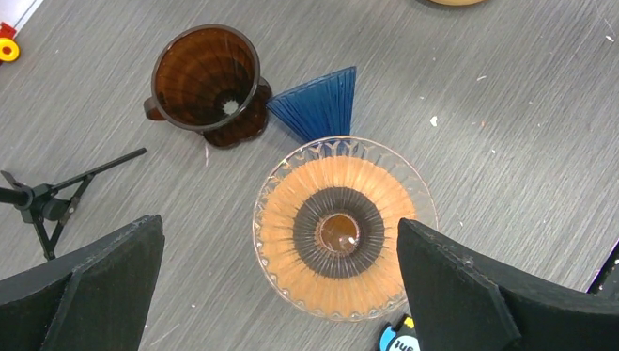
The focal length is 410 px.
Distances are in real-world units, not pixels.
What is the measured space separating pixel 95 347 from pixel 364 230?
0.179 m

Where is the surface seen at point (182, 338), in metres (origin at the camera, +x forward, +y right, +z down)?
(0.404, -0.129, 0.165)

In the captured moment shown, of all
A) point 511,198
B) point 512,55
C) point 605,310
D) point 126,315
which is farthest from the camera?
point 512,55

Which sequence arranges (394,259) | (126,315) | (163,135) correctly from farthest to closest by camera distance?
(163,135) → (394,259) → (126,315)

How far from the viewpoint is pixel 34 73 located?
0.496m

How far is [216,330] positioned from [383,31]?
0.359 meters

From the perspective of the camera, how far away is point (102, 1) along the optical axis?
504 millimetres

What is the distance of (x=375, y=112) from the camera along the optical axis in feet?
1.403

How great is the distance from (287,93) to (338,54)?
0.354ft

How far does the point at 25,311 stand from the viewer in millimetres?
68

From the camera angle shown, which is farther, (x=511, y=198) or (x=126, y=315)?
(x=511, y=198)

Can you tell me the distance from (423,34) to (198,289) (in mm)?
357

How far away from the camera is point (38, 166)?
46.7 cm

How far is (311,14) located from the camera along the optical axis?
0.461 metres

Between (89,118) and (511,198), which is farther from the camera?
(89,118)

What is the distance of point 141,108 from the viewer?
1.526ft

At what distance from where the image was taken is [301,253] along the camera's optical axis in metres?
0.251

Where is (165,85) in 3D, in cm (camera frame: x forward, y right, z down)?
(38.5, -13.9, -8.7)

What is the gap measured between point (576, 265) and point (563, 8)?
0.255m

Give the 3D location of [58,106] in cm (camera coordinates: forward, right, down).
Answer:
(48.0, -31.0, -8.5)

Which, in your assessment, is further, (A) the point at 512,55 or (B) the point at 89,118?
(B) the point at 89,118

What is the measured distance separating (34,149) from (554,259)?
1.887 feet

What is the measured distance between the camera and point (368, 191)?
0.253 m
